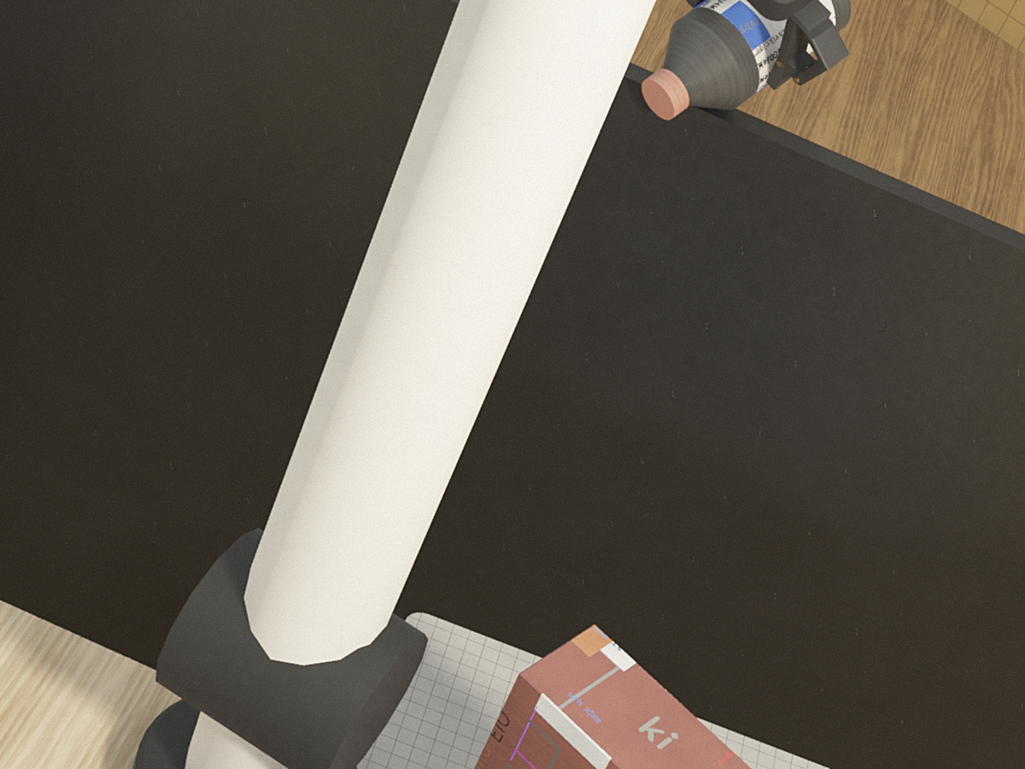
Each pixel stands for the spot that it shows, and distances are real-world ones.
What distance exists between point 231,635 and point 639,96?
1.530 feet

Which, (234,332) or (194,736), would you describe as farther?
(234,332)

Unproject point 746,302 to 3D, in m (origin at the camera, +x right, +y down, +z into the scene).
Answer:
(0.160, -0.056, 1.423)

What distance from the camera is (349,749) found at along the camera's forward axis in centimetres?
113.1

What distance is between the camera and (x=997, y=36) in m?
3.894

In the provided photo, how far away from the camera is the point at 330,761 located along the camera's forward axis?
1104mm

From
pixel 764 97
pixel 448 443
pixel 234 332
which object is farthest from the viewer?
pixel 764 97

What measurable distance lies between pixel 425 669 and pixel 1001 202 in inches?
90.41

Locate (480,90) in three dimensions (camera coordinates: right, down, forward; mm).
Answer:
(-14, -128, 907)

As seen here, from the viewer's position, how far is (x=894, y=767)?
1.631m

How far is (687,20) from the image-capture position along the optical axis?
132.3 cm

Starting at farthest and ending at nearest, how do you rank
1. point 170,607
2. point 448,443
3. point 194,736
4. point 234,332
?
point 170,607, point 234,332, point 194,736, point 448,443

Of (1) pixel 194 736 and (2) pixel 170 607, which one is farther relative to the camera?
(2) pixel 170 607

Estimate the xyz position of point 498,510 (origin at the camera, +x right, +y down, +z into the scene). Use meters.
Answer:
(-0.011, 0.097, 1.594)

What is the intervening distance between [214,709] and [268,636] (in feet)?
0.197

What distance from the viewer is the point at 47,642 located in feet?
4.245

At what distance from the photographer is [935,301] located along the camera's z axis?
1.381 metres

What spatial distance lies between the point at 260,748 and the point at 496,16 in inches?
17.68

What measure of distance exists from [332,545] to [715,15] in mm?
464

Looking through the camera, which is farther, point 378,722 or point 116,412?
point 116,412

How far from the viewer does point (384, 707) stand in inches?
45.65

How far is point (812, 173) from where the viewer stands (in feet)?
4.437

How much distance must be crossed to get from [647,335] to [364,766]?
0.370m
